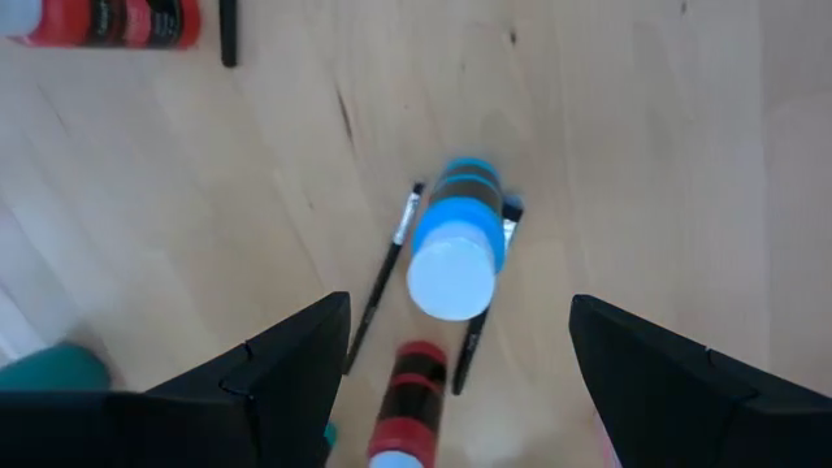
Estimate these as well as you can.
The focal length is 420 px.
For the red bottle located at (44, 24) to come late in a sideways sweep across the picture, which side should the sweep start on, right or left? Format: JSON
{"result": "right"}
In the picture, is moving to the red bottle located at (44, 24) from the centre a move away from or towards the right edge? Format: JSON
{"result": "away from"}
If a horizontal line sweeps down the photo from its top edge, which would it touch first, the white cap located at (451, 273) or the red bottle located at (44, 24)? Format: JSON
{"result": "the red bottle"}
